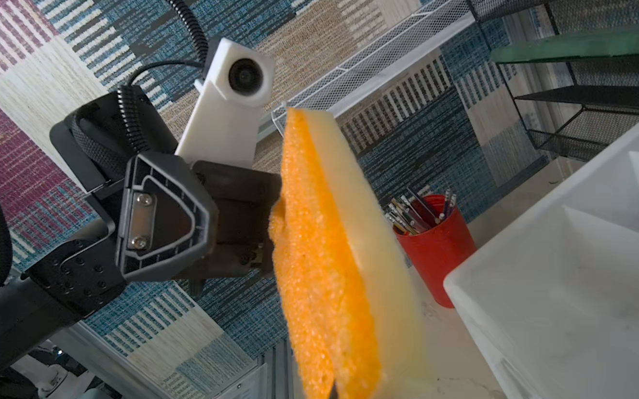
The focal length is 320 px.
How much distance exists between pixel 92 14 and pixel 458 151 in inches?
26.93

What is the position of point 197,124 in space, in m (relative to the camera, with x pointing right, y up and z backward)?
(-0.075, 0.044, -0.217)

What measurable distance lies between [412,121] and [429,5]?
0.643 feet

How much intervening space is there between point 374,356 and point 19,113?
71.3 centimetres

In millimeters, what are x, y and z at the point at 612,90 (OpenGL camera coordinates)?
(480, 166, -477)

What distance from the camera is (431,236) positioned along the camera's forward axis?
0.474 metres

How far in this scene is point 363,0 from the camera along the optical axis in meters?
0.579

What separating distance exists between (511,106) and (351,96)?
1.229ft

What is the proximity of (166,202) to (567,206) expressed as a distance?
0.842 ft

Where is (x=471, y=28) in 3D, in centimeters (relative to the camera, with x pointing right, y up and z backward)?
(30.2, 31.6, -61.2)

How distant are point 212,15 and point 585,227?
0.588 metres

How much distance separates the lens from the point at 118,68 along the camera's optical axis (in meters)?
0.570

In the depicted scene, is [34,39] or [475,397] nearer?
[475,397]

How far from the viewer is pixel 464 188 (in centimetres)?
70.8

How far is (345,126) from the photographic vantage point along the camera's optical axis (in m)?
0.642

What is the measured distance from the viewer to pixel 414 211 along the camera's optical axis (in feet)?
1.754

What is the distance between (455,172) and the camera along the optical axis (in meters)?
0.694

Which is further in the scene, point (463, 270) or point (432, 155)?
point (432, 155)

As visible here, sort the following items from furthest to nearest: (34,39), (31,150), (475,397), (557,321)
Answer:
1. (31,150)
2. (34,39)
3. (475,397)
4. (557,321)

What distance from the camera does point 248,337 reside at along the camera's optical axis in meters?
0.753

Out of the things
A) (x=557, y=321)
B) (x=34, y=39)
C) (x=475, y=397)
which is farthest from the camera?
(x=34, y=39)

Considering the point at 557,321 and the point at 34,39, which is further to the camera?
the point at 34,39

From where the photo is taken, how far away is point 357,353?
2.83 inches
